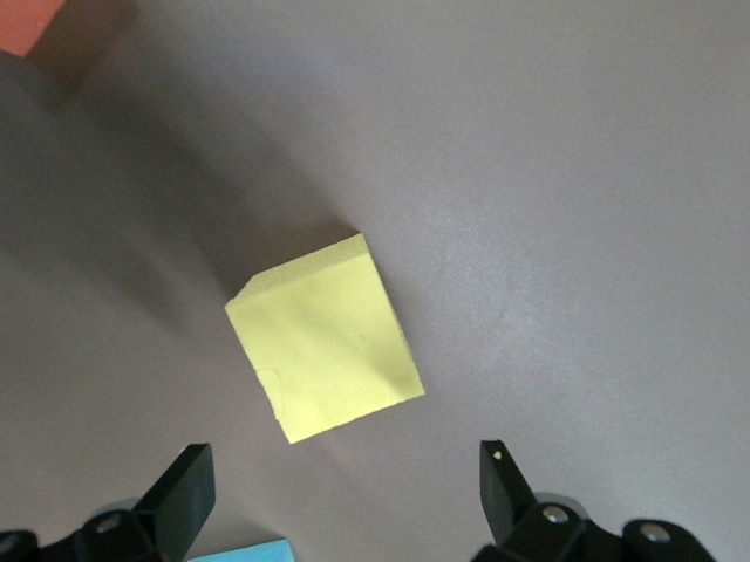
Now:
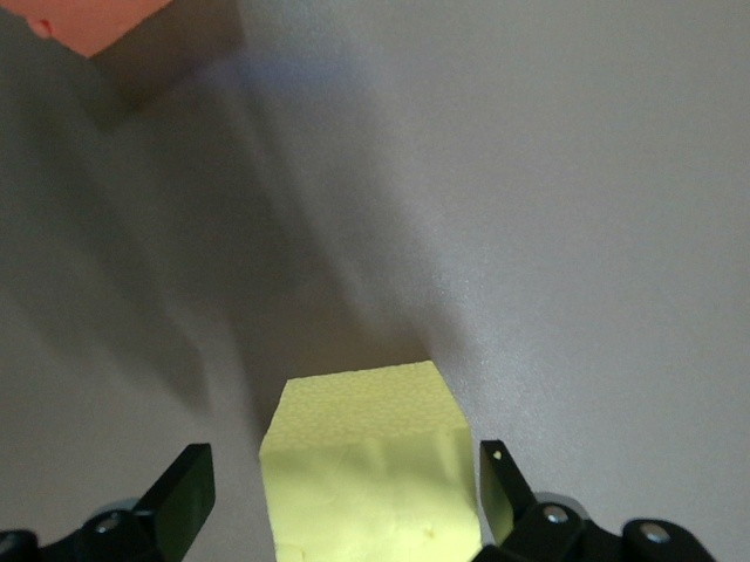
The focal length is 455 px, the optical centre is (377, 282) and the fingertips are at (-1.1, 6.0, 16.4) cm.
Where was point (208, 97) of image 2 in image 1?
[125, 66]
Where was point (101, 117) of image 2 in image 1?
[48, 101]
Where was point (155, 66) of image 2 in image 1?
[75, 49]
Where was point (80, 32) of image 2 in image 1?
[10, 33]
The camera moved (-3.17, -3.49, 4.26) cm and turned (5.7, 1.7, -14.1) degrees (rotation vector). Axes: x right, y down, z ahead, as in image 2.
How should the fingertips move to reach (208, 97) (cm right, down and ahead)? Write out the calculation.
Match in image 1: (125, 66)
Lens distortion: small, but the point shifts too little to triangulate reliably
Depth by eye ≈ 16.4 cm
Right of the camera = (x − centre x) × depth ÷ focal length = (208 − 377) × 16.4 ÷ 455 = -6.1 cm
Down from the camera = (y − centre y) × depth ÷ focal length = (97 − 282) × 16.4 ÷ 455 = -6.7 cm
From the fingertips = (right, down, depth) − fingertips = (-6.1, -6.7, 16.4) − (-1.1, 6.0, 16.4) = (-5.0, -12.7, 0.0) cm
If I closed now, would that point be between the fingertips? no
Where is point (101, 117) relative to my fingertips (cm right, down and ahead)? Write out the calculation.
Match in image 1: (48, 101)
Lens distortion: small
Without the rotation = (48, 101) rotated by (-5.7, -1.7, 14.1) degrees = (89, 75)
Shift in y = 75 − 117 = -42 px
Pixels from centre = 75 − 282 = -207 px
Depth = (focal length × move down − pixels from centre × move ahead) ÷ shift = (455 × (-3.49) − (-207) × 4.26) ÷ (-42) = (-1587.95 − (-881.82)) ÷ (-42) = -706.13 ÷ (-42) = 16.8 cm
Right of the camera ≈ -10.3 cm
Down from the camera ≈ -6.2 cm
From the fingertips = (right, down, depth) − fingertips = (-10.3, -6.2, 16.8) − (-1.1, 6.0, 16.4) = (-9.2, -12.2, 0.4) cm
If I closed now, would that point be between the fingertips? no
